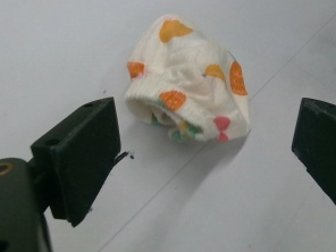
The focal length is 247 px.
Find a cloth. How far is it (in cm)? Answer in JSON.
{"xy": [188, 79], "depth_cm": 17.7}
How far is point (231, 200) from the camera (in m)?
0.195
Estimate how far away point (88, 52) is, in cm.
25.6
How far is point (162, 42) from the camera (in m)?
0.213
